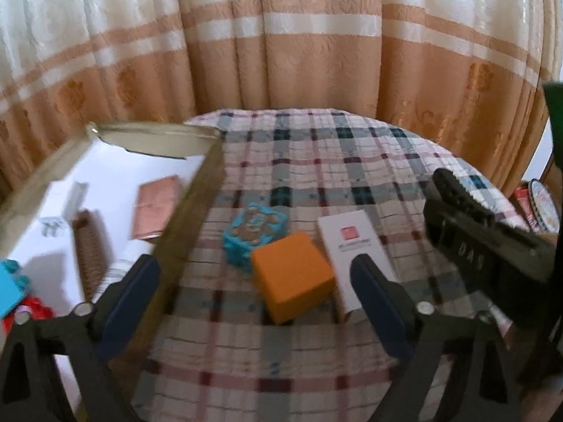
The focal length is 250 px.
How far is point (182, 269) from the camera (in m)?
0.180
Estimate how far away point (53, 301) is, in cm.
13.9
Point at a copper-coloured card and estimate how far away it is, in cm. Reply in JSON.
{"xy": [158, 207], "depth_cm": 19.6}
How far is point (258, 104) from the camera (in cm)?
41.2
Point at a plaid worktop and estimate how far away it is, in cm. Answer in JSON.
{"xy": [302, 170], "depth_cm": 26.0}
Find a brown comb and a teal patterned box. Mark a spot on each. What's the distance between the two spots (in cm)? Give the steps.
Brown comb: at (89, 256), depth ~ 16.3 cm
Teal patterned box: at (255, 231), depth ~ 16.8 cm
Difference across the image ~ 13.7 cm
Depth difference = 16.8 - 16.3 = 0.5 cm
Total distance = sqrt(difference across the image**2 + depth difference**2) = sqrt(13.7**2 + 0.5**2) = 13.7 cm
